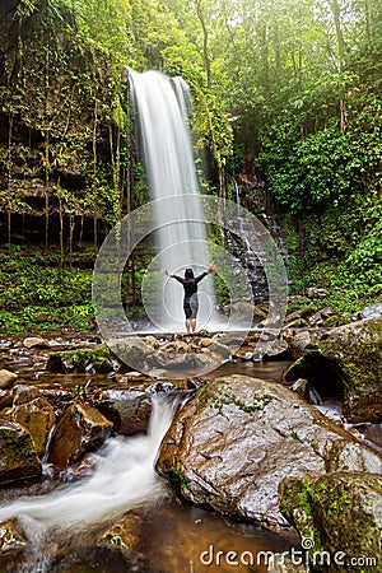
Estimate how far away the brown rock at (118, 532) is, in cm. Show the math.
Edge pixels: (134, 512), (122, 553)
True size ≈ 26.2 cm
Apparent size = √((134 - 122)² + (553 - 512)²) = 43 px
Focal length ≈ 350 px
Depth = focal length × true size / apparent size = 350 × 26.2 / 43 = 213.3 cm
